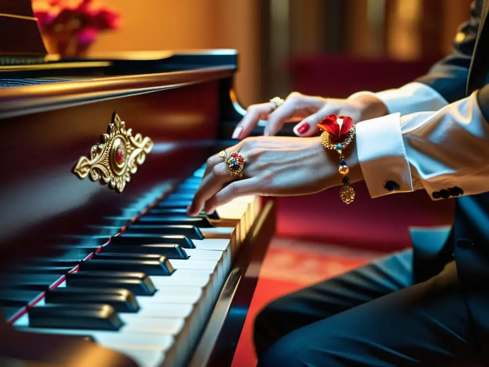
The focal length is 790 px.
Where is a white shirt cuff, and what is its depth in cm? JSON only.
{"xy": [409, 98], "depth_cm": 110.3}
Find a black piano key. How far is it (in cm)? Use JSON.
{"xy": [130, 266], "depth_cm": 72.6}
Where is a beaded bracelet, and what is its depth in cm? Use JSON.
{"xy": [339, 143], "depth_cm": 82.9}
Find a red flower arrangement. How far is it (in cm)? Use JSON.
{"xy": [336, 127], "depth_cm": 82.6}
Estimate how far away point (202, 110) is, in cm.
108.0
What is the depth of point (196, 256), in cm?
77.3
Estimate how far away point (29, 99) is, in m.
0.639
